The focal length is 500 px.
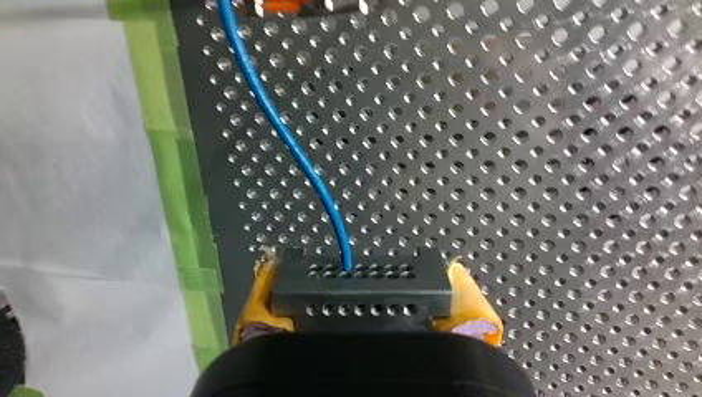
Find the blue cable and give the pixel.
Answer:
[282, 124]

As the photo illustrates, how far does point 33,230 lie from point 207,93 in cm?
27.0

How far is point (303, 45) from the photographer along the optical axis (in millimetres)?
332

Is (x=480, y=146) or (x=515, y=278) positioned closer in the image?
(x=480, y=146)

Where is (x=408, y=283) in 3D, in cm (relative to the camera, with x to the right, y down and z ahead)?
(1.2, 1.6, 11.3)

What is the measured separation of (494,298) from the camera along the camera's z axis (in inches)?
14.98

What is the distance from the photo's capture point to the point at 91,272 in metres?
0.495

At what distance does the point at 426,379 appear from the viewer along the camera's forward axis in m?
0.074

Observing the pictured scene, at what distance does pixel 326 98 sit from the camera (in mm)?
344

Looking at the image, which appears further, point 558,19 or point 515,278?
point 515,278

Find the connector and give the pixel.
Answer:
[361, 291]

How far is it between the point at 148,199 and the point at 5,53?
0.159 meters

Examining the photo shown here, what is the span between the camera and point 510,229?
13.87 inches

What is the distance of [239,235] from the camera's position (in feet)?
1.365

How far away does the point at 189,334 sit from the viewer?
488 millimetres

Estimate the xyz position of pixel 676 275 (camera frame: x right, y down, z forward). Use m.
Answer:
(0.219, 0.043, 0.339)

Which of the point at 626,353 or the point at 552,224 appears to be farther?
the point at 626,353

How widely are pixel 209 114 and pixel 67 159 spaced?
158mm

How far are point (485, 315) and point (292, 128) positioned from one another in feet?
0.889
